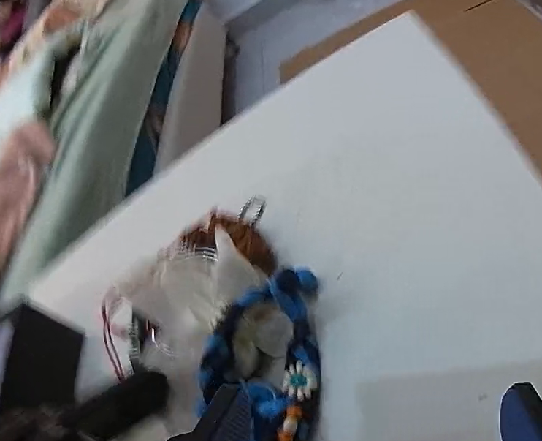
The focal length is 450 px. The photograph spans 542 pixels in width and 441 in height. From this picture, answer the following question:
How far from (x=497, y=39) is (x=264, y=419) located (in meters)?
0.990

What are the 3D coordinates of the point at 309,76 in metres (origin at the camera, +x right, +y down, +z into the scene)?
(0.023, -0.098, 0.297)

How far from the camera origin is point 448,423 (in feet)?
0.409

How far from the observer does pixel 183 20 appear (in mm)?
1267

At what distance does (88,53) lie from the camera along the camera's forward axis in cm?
99.9

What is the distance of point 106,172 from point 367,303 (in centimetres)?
59.1

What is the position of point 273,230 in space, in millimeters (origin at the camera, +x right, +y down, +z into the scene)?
(1, 5, 232)

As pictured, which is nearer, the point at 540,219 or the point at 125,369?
the point at 540,219

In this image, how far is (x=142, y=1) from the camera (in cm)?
115.9

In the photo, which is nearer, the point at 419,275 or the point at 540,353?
the point at 540,353

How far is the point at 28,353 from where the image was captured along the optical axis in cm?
26.6

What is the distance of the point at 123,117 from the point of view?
30.79 inches

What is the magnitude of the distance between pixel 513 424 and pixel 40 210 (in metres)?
0.644

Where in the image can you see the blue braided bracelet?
(286,359)

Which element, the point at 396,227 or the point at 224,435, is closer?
the point at 224,435

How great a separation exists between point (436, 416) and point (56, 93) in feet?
3.333

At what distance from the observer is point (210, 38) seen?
4.632 feet

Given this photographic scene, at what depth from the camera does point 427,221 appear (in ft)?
0.569
